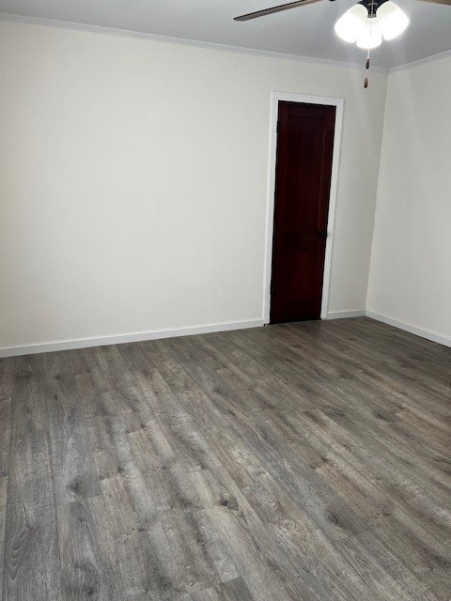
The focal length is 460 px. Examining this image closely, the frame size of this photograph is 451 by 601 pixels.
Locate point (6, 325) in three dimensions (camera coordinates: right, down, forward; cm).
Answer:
(-193, 22, 404)

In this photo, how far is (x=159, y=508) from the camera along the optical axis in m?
2.21

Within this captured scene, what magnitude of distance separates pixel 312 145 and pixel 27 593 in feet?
14.8

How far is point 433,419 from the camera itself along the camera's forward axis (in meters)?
3.12

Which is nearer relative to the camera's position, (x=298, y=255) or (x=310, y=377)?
(x=310, y=377)

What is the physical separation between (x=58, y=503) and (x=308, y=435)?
1.50 meters

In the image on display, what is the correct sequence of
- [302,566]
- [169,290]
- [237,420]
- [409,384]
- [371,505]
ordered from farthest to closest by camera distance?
[169,290]
[409,384]
[237,420]
[371,505]
[302,566]

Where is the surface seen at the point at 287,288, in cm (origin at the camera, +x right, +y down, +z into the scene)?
(69, -13, 516)

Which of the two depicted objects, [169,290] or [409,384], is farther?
[169,290]

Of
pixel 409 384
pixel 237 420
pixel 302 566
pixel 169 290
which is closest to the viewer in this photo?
pixel 302 566

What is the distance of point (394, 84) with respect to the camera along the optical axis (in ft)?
16.4

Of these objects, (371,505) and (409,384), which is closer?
(371,505)

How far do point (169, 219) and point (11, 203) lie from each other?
1.38 meters

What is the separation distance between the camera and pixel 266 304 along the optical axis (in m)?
5.06

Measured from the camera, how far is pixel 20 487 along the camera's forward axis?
7.64ft

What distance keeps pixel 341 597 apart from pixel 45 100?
156 inches

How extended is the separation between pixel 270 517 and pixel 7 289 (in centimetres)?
300

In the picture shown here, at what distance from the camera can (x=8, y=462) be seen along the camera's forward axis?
2541 mm

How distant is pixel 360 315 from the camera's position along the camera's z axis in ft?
18.4

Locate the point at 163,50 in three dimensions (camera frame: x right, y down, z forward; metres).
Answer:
(-0.56, -2.23, 4.09)

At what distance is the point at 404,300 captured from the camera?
5.09 meters

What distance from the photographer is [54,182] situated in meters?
3.96

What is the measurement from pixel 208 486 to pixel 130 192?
9.22ft
